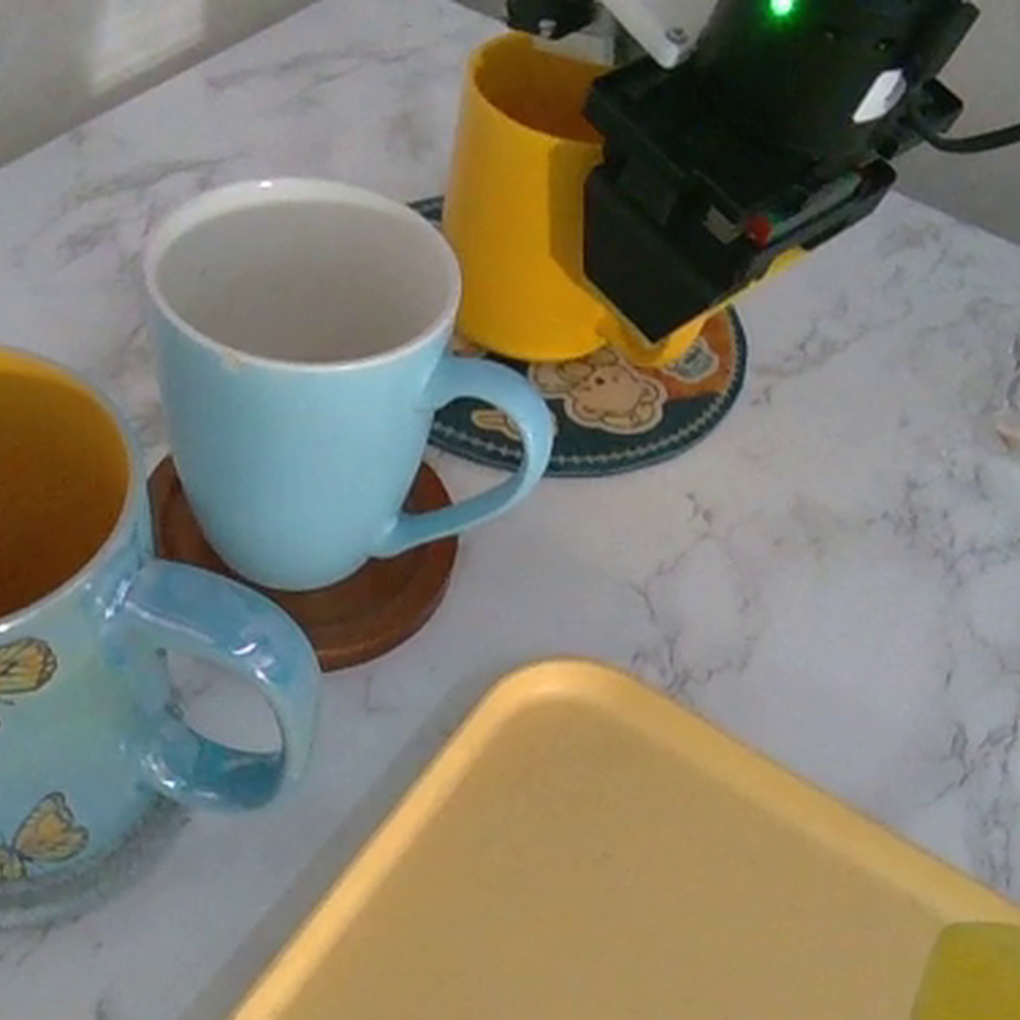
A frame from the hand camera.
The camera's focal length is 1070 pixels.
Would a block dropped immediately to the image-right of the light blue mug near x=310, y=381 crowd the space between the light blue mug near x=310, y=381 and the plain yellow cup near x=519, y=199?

yes

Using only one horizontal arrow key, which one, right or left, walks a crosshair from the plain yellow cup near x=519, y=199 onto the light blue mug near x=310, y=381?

left

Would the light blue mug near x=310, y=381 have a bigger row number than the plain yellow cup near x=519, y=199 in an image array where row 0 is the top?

yes

